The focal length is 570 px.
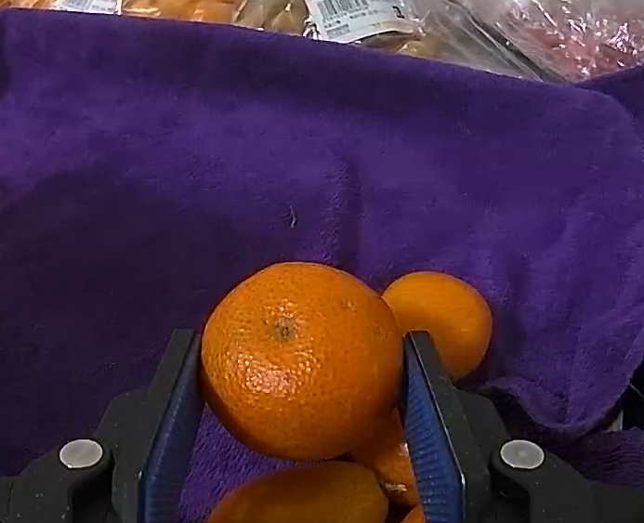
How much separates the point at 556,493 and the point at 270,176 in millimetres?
171

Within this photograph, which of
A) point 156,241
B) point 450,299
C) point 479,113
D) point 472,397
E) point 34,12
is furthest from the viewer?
point 34,12

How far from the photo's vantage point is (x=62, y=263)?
19.0 cm

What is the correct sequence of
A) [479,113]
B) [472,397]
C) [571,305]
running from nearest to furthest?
[472,397]
[571,305]
[479,113]

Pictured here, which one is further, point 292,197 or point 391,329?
point 292,197

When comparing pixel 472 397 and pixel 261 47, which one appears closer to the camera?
pixel 472 397

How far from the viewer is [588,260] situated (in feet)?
0.577

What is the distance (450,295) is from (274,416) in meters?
0.069

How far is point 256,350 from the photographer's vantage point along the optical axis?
0.104 m

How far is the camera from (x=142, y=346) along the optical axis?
6.68 inches

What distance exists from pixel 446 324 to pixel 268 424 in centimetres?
6.3

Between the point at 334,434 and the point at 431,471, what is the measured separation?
0.020 meters

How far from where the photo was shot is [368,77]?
229 mm

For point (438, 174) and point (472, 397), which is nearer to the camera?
point (472, 397)

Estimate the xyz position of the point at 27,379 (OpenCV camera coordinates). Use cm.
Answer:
(-9.1, 3.9, 16.0)

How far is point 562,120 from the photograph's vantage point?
207mm

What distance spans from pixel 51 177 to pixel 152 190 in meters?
0.048

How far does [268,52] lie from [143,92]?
0.066m

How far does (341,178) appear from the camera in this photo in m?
0.216

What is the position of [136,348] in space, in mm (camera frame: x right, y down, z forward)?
(-57, 28, 169)

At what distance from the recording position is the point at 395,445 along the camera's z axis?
12.2cm

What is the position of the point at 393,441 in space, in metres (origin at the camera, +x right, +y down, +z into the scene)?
(0.016, 0.040, 0.123)

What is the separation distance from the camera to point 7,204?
208 millimetres
